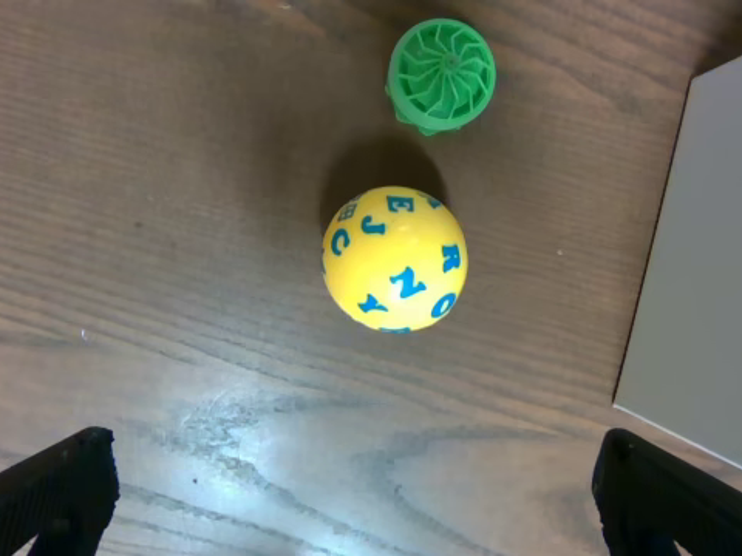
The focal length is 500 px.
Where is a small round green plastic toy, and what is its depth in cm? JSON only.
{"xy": [442, 64], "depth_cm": 23.6}
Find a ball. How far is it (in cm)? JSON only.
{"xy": [394, 257], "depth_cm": 20.0}
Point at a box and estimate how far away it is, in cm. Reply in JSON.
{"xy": [731, 363], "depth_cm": 20.5}
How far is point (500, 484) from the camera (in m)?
0.274
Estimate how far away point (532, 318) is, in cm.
27.1
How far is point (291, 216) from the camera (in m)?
0.259
